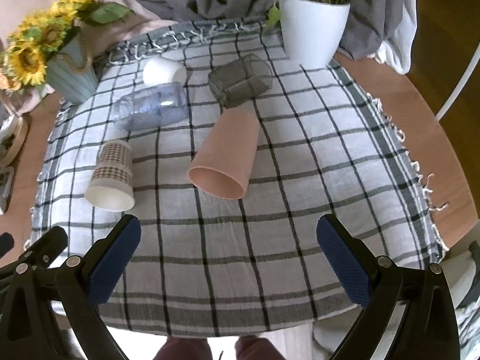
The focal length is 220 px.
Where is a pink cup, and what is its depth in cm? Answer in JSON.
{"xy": [225, 159], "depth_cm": 23.4}
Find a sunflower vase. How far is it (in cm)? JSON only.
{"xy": [69, 75], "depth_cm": 35.6}
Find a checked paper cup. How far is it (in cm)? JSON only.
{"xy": [112, 174], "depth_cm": 25.1}
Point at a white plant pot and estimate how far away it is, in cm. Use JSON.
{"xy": [312, 30], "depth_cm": 31.6}
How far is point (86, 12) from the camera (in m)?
0.32
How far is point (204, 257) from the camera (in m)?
0.24
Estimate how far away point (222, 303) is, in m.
0.21
